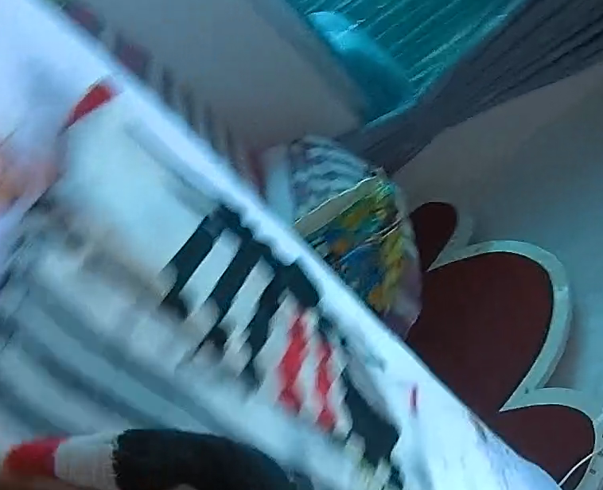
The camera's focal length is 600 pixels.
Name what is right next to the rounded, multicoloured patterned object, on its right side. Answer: A dark red shape with a pale scalloped border is next to it on the right.
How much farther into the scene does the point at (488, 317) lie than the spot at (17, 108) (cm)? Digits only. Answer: 151
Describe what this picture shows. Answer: A tilted, blurry indoor view shows a pale surface with black, white and red striped material, a rounded multicoloured object, a dark red shape with a pale scalloped edge, and teal and grey material at the top.
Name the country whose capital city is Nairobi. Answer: Nairobi is the capital of Kenya.
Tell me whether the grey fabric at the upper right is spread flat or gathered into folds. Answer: The grey fabric is gathered into folds.
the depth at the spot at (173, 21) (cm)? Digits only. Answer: 183
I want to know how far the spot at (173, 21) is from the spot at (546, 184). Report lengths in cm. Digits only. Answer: 147
